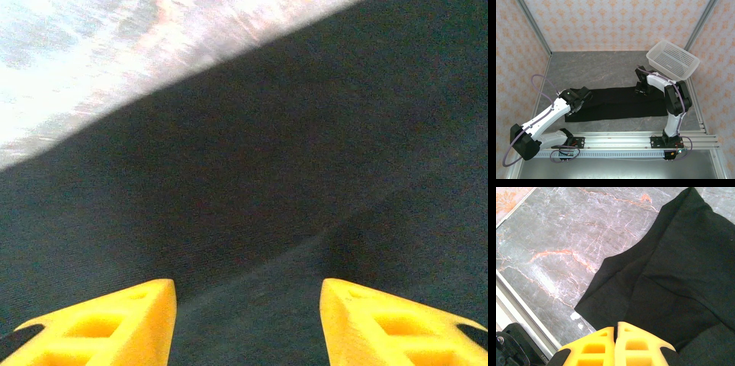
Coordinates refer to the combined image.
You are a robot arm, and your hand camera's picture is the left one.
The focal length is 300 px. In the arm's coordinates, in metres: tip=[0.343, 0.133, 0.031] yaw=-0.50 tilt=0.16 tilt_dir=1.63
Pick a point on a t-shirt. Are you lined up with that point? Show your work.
T-shirt: at (251, 183)
Going straight down, the gripper lands at: (251, 267)
Error right in the image ≈ 0.000 m
Error up in the image ≈ 0.032 m
Image right, in the arm's axes = (cos(yaw), sin(yaw)) = (cos(-0.50), sin(-0.50)) = (0.878, -0.479)
Image up, in the arm's axes = (-sin(yaw), cos(yaw)) = (0.479, 0.878)
Move = error right * image right + error up * image up = 0.000 * (0.878, -0.479) + 0.032 * (0.479, 0.878) = (0.015, 0.028) m
New position = tip + move = (0.343, 0.133) + (0.015, 0.028) = (0.358, 0.161) m
Distance to move = sqrt(0.015^2 + 0.028^2) = 0.032 m
Lined up (within 0.02 m)? 0.032 >= 0.02, so no
